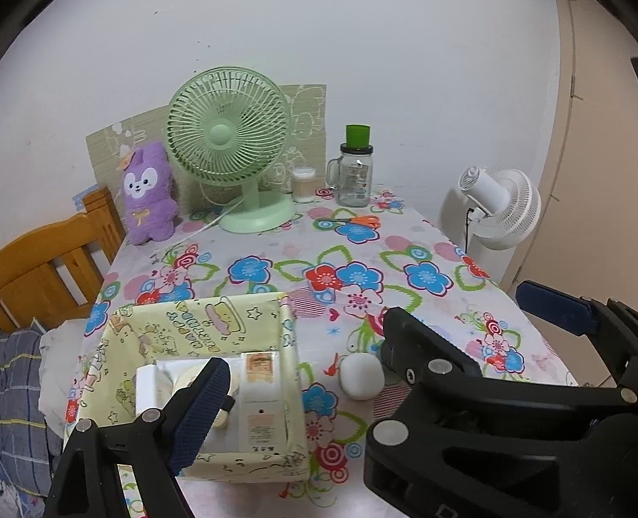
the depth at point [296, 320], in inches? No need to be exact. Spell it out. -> thirteen inches
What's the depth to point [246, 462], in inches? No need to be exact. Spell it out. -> five inches
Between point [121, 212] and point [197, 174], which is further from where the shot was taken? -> point [121, 212]
